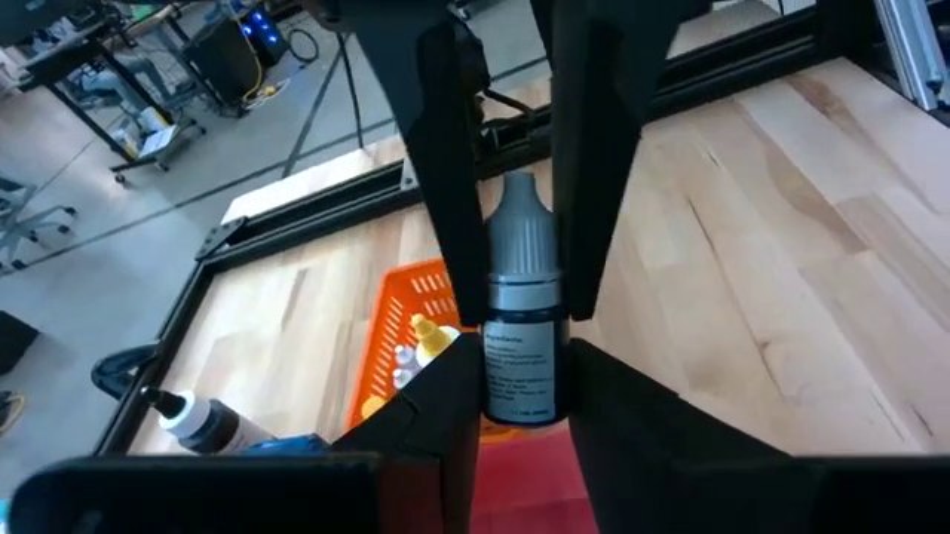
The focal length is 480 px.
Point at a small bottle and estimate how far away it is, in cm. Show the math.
Pixel: (521, 349)
Edges: (523, 172), (523, 424)
Span in pixels = 424 - 172 = 252 px
Actual span ~ 4.8 cm
Distance from the camera = focal length * actual span / span in pixels = 480 * 4.8 / 252 = 9.1 cm
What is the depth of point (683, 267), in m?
0.350
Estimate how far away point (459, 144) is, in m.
0.081
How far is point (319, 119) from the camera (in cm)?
325.0
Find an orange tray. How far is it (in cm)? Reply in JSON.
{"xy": [389, 362], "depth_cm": 34.8}
